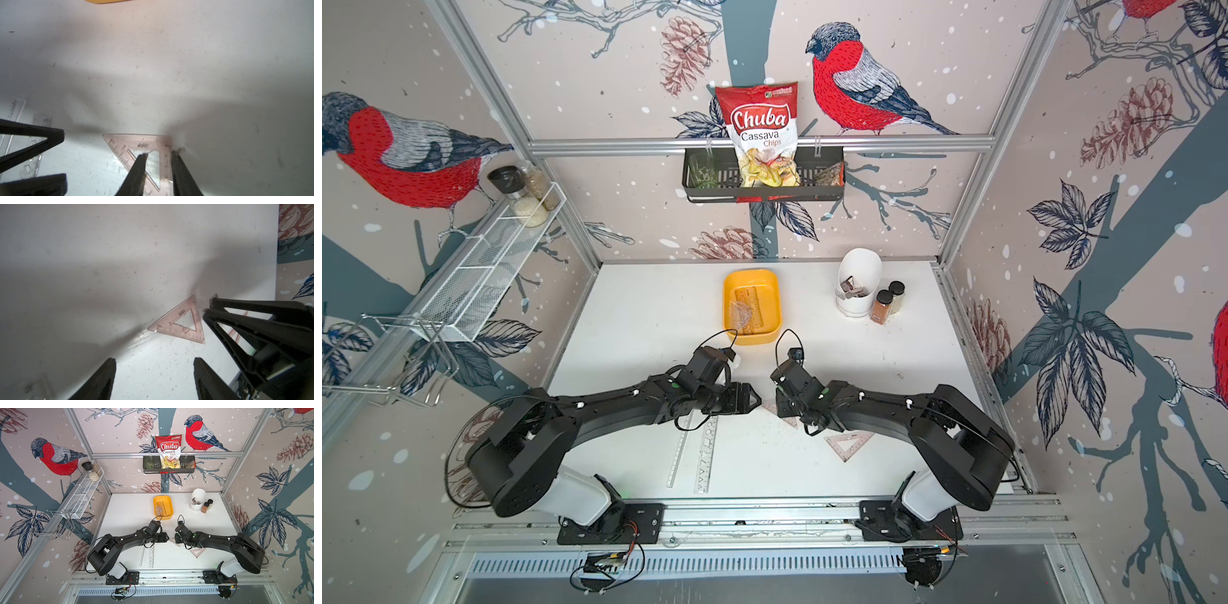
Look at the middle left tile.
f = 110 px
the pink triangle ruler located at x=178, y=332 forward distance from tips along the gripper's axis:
6 centimeters
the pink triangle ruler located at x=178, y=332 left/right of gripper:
Right
